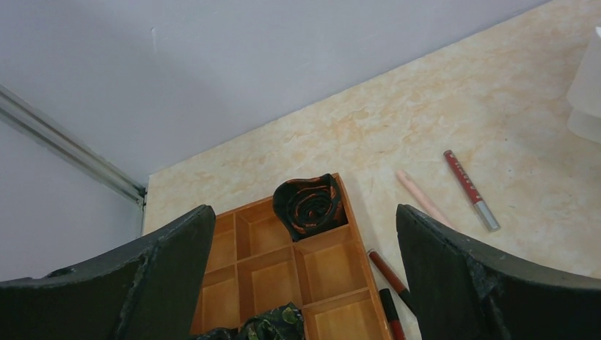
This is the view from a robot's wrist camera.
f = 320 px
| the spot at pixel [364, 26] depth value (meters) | 0.55 |
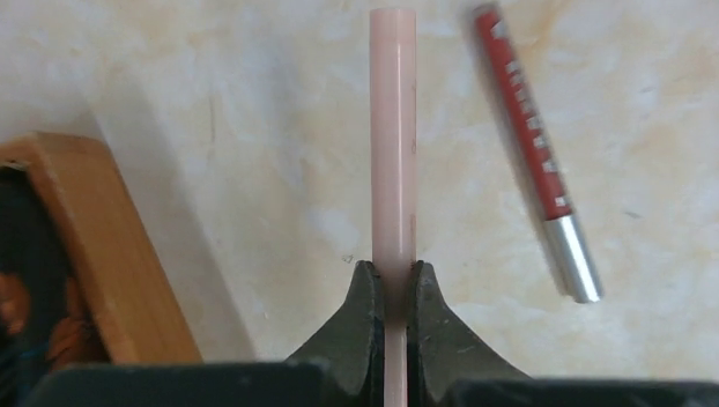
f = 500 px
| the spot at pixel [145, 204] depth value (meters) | 0.21 |
